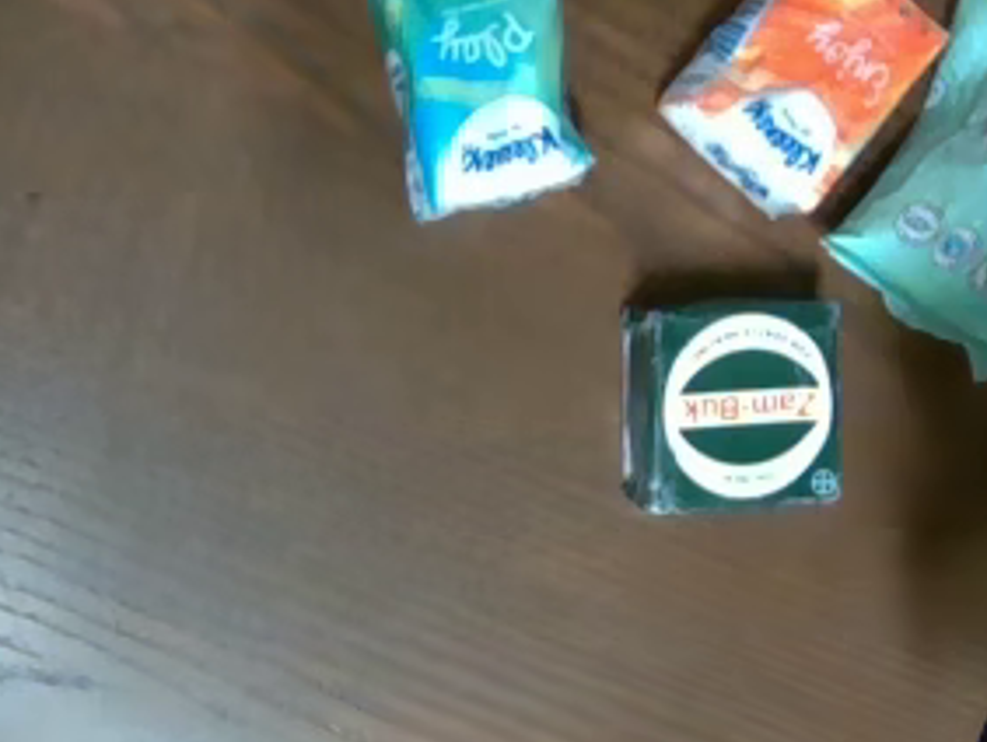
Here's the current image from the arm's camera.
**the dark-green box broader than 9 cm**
no

